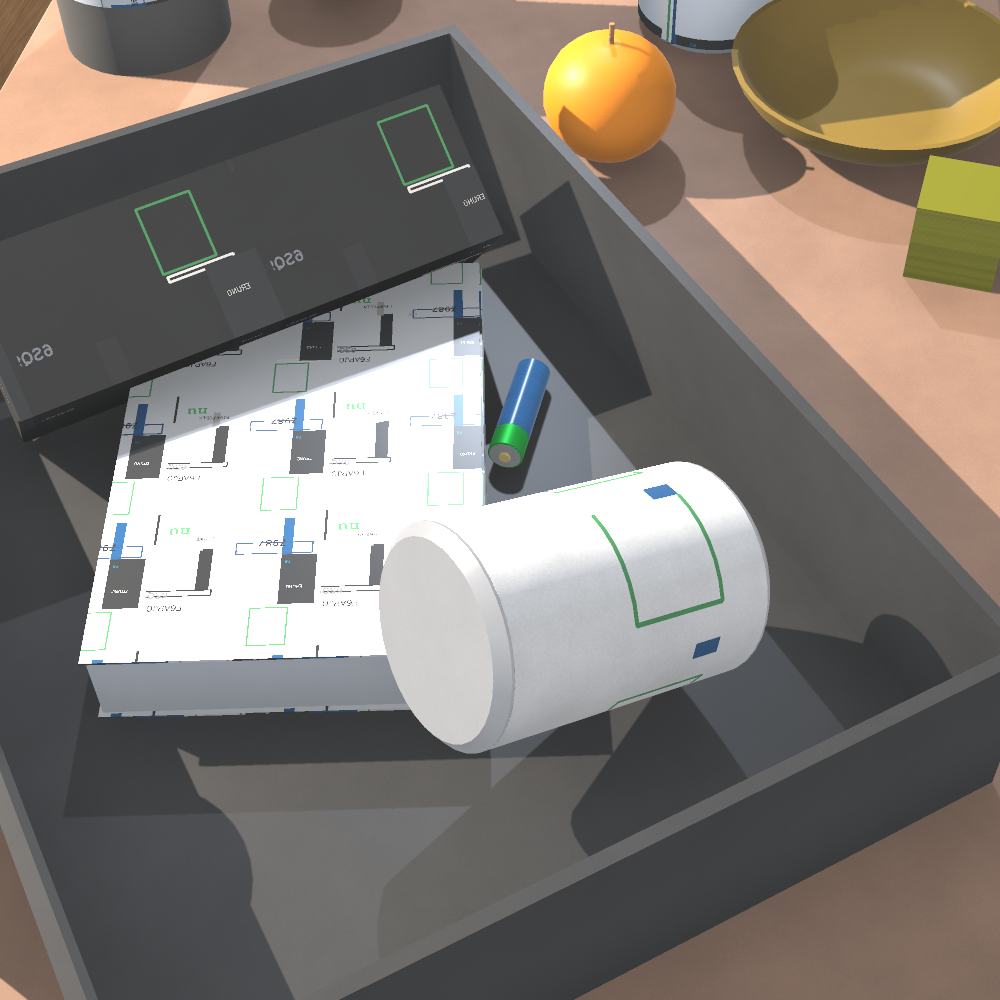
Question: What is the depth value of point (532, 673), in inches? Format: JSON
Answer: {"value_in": 18.9}

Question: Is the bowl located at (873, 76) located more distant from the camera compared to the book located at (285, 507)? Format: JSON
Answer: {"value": true}

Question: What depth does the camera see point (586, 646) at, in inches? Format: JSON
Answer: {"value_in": 19.3}

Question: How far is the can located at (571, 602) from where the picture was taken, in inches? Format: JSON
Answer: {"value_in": 19.2}

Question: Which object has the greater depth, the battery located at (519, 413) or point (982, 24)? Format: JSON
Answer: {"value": "point (982, 24)"}

